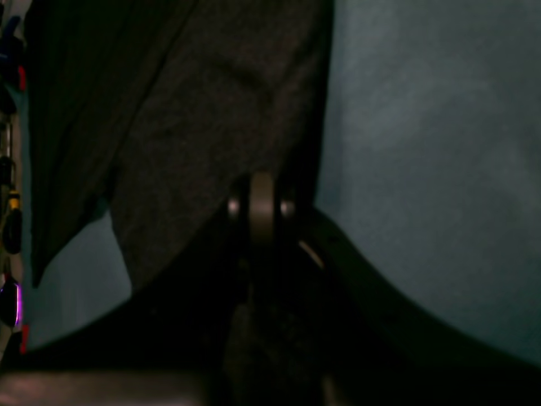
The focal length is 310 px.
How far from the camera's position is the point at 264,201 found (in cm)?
9.1

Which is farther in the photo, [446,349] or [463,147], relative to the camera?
[463,147]

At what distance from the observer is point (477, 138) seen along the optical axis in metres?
0.091

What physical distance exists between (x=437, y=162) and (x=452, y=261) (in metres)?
0.032

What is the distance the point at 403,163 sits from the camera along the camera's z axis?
0.107 meters

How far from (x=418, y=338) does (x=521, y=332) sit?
2.23 inches

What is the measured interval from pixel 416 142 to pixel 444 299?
5.2 cm

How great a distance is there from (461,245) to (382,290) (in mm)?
47

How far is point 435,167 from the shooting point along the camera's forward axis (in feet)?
0.327

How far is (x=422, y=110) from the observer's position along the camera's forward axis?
0.335ft

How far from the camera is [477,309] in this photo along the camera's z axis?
0.302ft

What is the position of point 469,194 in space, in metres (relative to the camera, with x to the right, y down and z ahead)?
(0.060, -0.003, 0.093)

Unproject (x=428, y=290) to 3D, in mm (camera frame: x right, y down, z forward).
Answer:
(52, 29, 101)

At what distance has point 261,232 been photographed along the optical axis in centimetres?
9.0

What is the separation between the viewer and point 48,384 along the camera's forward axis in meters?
0.037

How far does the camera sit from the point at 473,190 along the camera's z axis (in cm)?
9.2

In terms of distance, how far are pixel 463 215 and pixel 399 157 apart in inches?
1.10

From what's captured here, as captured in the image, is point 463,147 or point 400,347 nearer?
point 400,347

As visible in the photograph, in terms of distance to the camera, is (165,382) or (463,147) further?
(463,147)

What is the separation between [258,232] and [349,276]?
3.1cm

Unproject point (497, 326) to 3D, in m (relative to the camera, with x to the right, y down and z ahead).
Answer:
(0.066, 0.036, 0.088)
